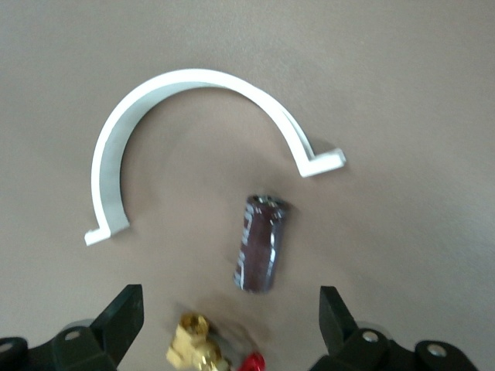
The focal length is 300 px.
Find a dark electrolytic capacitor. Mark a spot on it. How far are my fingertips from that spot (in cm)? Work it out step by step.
Where the fingertips would meet: pixel (231, 302), depth ≈ 16.4 cm
Dark electrolytic capacitor: pixel (261, 242), depth ≈ 19.5 cm
Ahead = object depth - fingertip depth = 19.5 - 16.4 = 3.1 cm
Right of the fingertips ≈ 1.7 cm
Down from the fingertips ≈ -2.8 cm
Total distance = √(ahead² + right² + down²) = √(3.1² + 1.7² + (-2.8)²) = 4.5 cm
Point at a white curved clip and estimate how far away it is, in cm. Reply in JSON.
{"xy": [149, 96], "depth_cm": 20.3}
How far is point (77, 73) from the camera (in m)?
0.23
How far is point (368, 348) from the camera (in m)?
0.10
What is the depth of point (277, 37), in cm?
19.3
